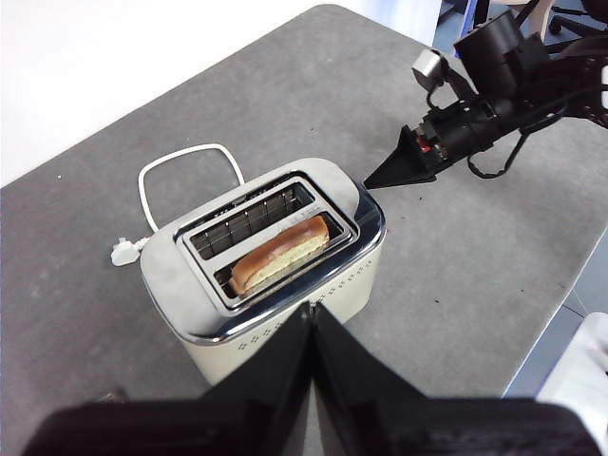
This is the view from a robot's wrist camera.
How much depth separates pixel (62, 286) from pixel (153, 51), in centimetres?
18.9 cm
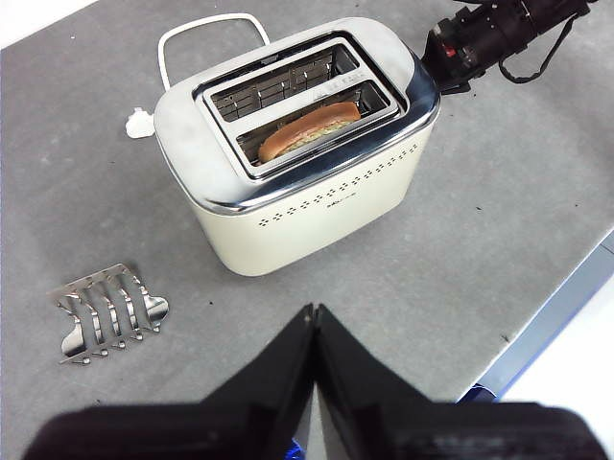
How much depth separates pixel (84, 400) from pixel (154, 215), in centimetres?
9.3 cm
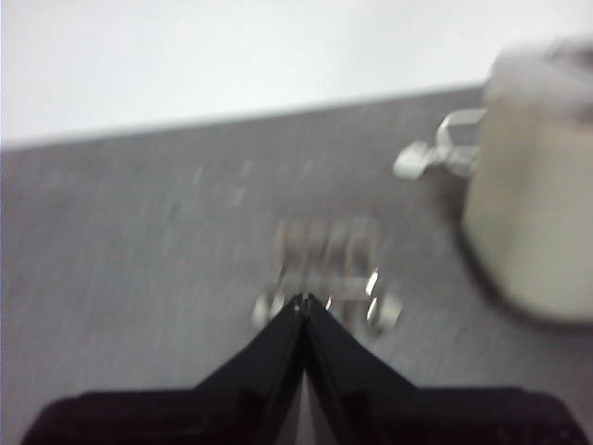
How much depth separates pixel (360, 211) from pixel (172, 133), in centimetres?
21.2 cm
